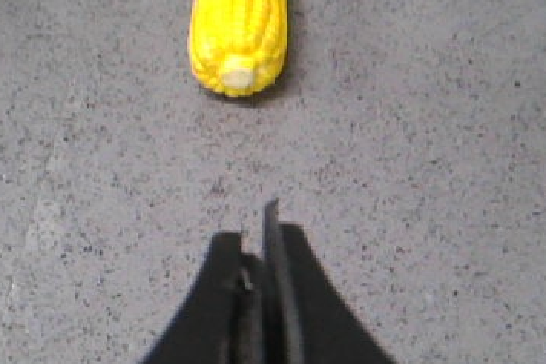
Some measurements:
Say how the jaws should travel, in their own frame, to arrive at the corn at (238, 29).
Left 0.8 centimeters; down 3.5 centimeters; forward 25.6 centimeters.

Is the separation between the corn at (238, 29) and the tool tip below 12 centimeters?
No.

